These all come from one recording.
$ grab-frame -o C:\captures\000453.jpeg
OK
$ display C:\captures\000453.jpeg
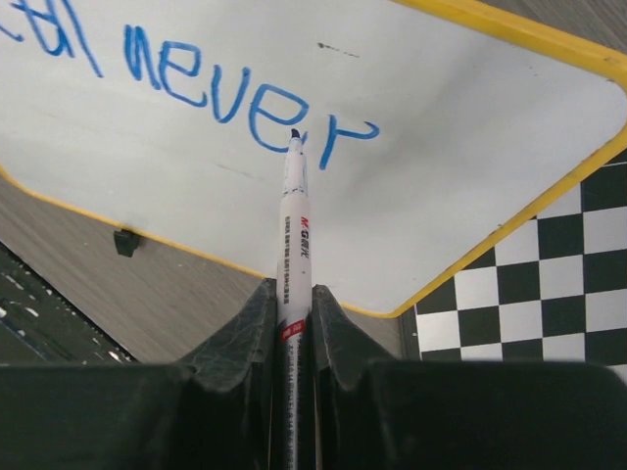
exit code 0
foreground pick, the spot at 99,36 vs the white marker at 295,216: the white marker at 295,216
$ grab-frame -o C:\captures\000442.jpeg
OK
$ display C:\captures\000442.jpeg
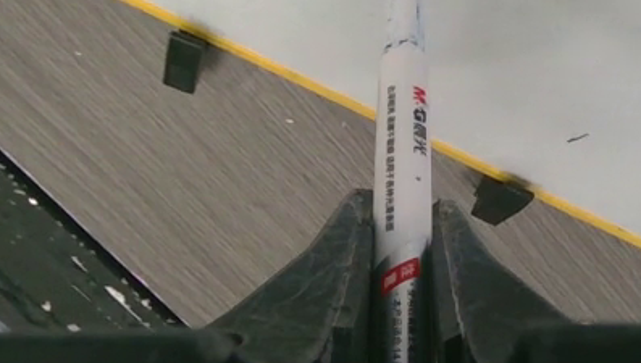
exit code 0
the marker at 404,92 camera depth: 5.2 inches
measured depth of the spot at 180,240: 13.3 inches
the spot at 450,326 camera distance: 3.2 inches
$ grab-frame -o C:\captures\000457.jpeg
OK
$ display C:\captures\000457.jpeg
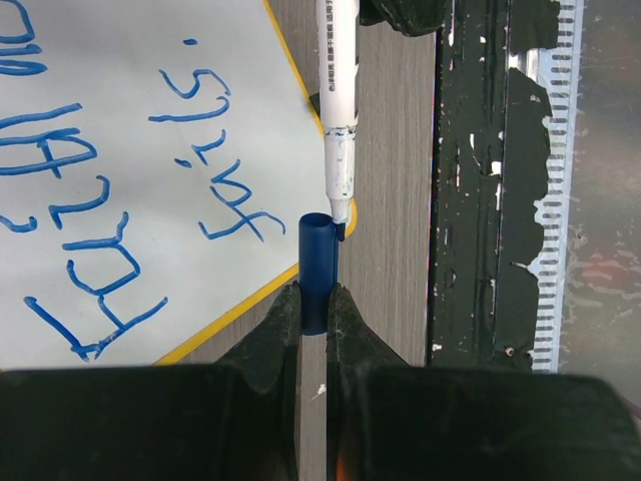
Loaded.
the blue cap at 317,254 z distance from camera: 5.1 inches
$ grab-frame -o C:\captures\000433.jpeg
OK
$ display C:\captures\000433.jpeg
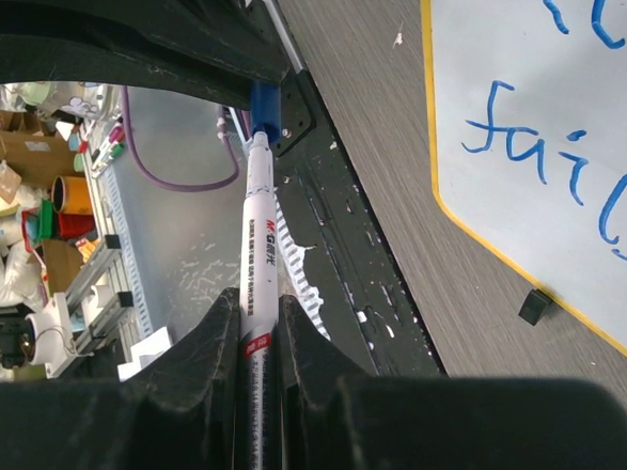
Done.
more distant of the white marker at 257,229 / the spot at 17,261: the spot at 17,261
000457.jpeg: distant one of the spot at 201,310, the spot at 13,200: the spot at 201,310
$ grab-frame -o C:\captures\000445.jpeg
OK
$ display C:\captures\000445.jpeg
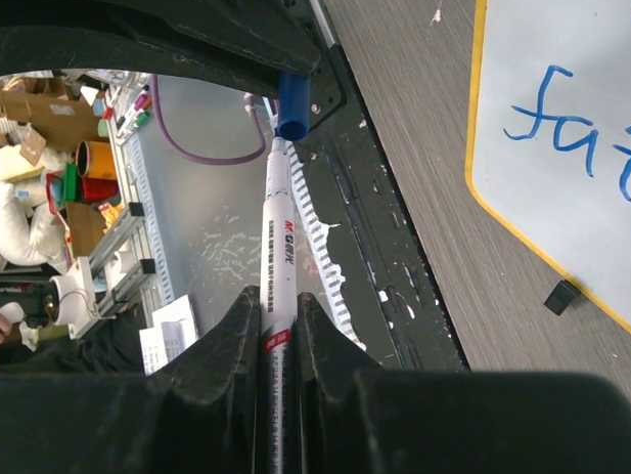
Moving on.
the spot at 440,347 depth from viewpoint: 16.1 inches
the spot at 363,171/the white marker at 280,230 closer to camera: the white marker at 280,230
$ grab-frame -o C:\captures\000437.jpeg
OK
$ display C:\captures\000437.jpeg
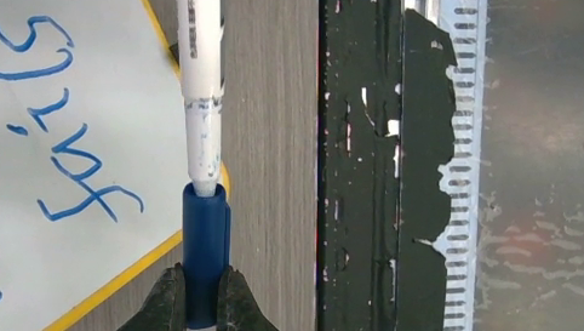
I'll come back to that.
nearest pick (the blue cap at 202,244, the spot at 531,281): the blue cap at 202,244
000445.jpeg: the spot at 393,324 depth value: 17.5 inches
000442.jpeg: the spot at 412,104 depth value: 5.1 inches
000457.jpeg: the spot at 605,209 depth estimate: 16.1 inches
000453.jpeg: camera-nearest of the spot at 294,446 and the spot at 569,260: the spot at 294,446
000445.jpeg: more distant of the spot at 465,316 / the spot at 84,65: the spot at 465,316
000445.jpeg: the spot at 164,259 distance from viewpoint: 30.2 inches
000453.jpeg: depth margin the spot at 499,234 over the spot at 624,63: 3.5 inches
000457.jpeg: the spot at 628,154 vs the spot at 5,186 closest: the spot at 5,186
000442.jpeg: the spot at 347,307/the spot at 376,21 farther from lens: the spot at 376,21
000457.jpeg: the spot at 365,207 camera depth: 15.7 inches
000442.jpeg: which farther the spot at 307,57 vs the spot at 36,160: the spot at 36,160
